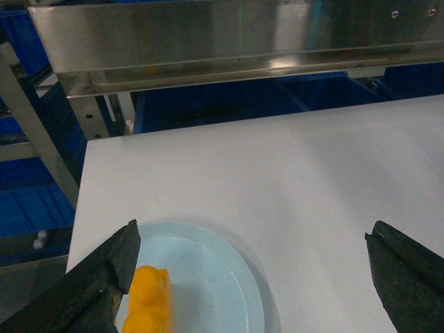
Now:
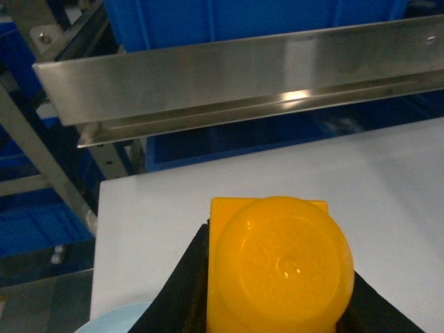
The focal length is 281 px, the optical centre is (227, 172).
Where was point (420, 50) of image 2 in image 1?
[388, 24]
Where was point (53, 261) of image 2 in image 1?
[35, 246]
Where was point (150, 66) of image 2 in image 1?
[139, 18]
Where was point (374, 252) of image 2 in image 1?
[345, 206]
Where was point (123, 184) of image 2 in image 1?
[109, 145]
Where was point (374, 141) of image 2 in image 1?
[350, 117]
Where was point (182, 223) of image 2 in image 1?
[165, 178]
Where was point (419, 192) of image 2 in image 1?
[389, 159]
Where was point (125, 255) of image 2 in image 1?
[108, 203]
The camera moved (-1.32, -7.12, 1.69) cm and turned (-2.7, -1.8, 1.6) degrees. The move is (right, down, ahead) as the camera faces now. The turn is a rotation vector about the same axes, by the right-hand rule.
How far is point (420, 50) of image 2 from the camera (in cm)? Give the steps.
In image 1: (388, 24)
Lens distortion: small
With the camera's turn undone = (388, 24) rotated by (2.7, 1.8, -1.6) degrees = (400, -1)
Disparity in y = -1 - 50 = -51 px
Pixels from centre = -1 - 172 = -173 px
Depth = (focal length × move down - pixels from centre × move ahead) / disparity = (281 × (-7.12) - (-173) × 1.69) / (-51) = (-2000.72 - (-292.37)) / (-51) = -1708.35 / (-51) = 33.5 cm
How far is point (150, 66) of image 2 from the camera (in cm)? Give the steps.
In image 1: (139, 18)
Lens distortion: small
With the camera's turn undone = (139, 18) rotated by (2.7, 1.8, -1.6) degrees = (142, 4)
Disparity in y = 4 - 66 = -62 px
Pixels from centre = 4 - 172 = -168 px
Depth = (focal length × move down - pixels from centre × move ahead) / disparity = (281 × (-7.12) - (-168) × 1.69) / (-62) = (-2000.72 - (-283.92)) / (-62) = -1716.8 / (-62) = 27.7 cm
